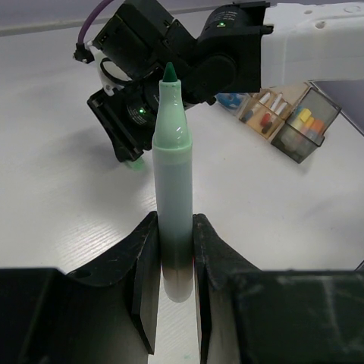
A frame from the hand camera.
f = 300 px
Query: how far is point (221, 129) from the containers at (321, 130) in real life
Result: ~20.0 centimeters
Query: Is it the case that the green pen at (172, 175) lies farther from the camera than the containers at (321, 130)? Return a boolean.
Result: false
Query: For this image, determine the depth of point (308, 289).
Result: ~3.3 centimeters
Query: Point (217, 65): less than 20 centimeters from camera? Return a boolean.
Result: false
